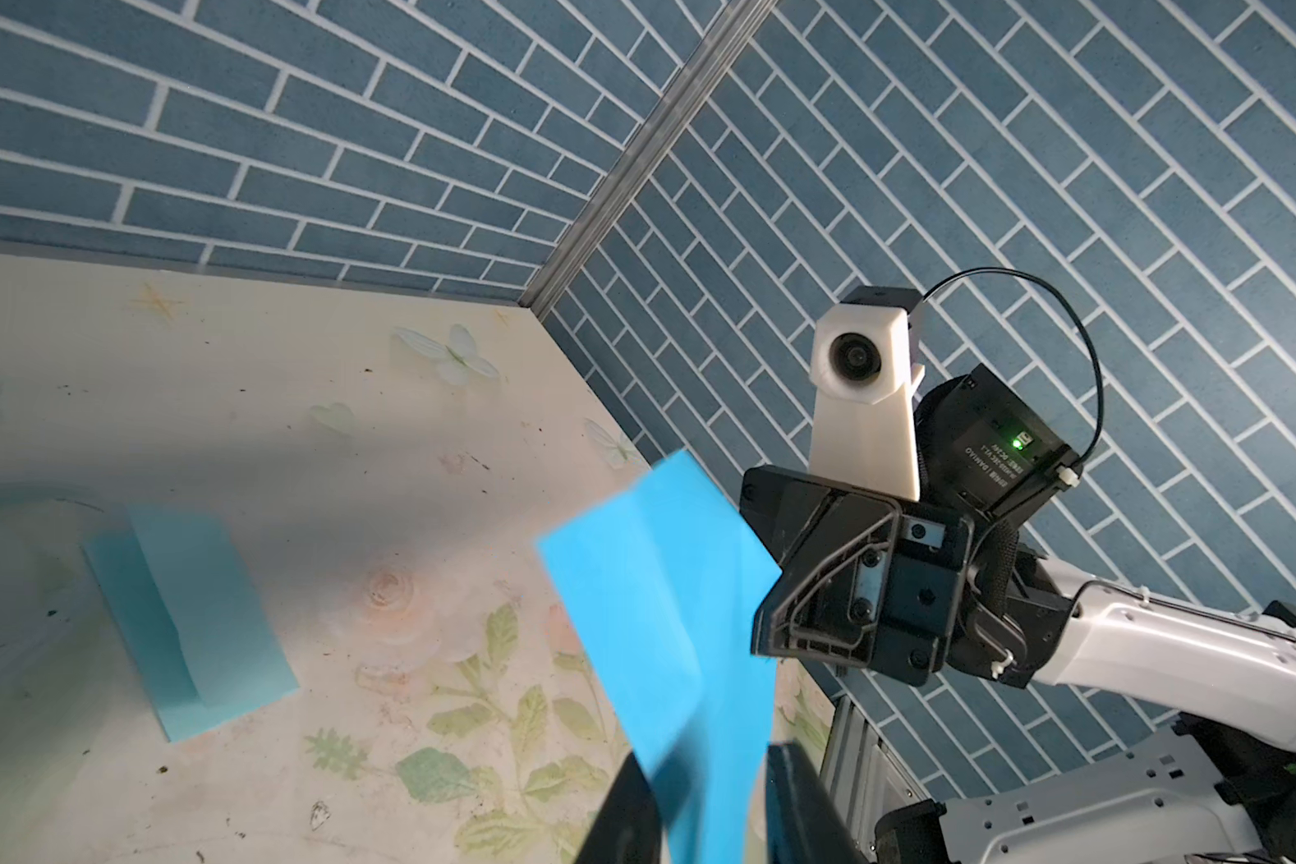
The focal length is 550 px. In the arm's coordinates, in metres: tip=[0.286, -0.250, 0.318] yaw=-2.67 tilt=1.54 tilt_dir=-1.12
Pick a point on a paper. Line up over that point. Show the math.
Paper: pixel (167, 567)
Where the gripper would land: below the picture
Offset right in the picture: about -0.151 m
Offset up in the picture: about 0.185 m
Picture right, in the arm's axes = (cos(yaw), sin(yaw)) = (cos(-2.67), sin(-2.67)) = (-0.891, -0.454)
Picture up, in the arm's axes = (-sin(yaw), cos(yaw)) = (0.454, -0.891)
Move = offset right * picture right + offset up * picture up = -0.151 * (-0.891, -0.454) + 0.185 * (0.454, -0.891) = (0.219, -0.096) m
Goal = tip + move = (0.286, -0.250) + (0.219, -0.096) = (0.505, -0.346) m
Distance to move = sqrt(0.219^2 + (-0.096)^2) = 0.239 m
Lined up to begin with (within 0.02 m)? 0.239 >= 0.02, so no
